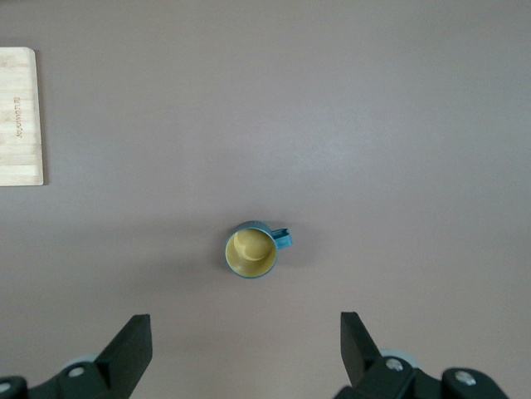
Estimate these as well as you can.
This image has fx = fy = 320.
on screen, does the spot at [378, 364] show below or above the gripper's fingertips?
Below.
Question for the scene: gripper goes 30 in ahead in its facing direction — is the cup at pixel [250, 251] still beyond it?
No.
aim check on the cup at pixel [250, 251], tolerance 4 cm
No.
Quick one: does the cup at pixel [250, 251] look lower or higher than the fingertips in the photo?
Higher.
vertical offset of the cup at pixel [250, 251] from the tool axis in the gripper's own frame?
3.1 in down.
